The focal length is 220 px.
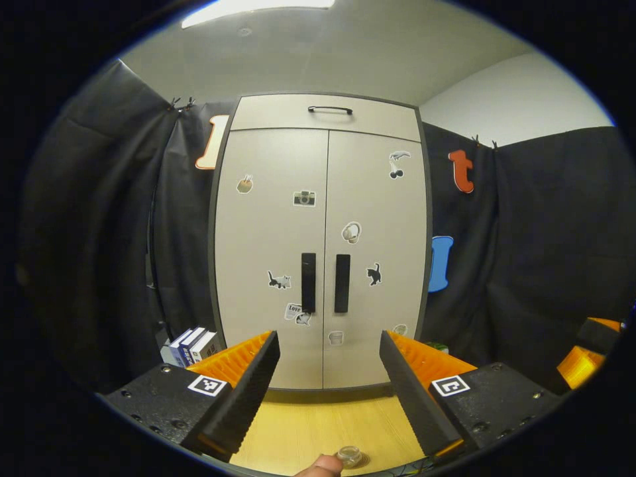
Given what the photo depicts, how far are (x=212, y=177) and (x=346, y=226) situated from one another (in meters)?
0.664

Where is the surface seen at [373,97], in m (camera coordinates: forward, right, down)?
(0.459, 0.147, -0.454)

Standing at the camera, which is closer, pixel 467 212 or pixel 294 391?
pixel 294 391

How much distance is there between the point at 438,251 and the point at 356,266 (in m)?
0.636

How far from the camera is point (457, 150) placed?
837 mm

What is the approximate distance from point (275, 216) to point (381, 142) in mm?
317

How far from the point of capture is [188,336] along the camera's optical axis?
1.743 ft

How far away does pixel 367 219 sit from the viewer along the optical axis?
0.440 m

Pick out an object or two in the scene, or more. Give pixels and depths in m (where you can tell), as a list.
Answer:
- pale cabinet (322, 245): 0.437 m
- wooden tabletop (318, 423)

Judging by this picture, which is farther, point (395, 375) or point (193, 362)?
point (193, 362)

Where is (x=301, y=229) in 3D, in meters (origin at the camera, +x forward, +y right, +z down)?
(0.436, -0.035, -0.021)

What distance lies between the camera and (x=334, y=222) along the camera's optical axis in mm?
438

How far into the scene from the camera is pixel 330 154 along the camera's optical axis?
1.437 feet

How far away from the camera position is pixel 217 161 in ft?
1.441

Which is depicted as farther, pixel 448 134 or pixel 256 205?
pixel 448 134

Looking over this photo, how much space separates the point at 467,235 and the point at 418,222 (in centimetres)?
68.5

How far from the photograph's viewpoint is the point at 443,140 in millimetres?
829

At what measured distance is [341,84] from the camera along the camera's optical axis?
169.7 centimetres
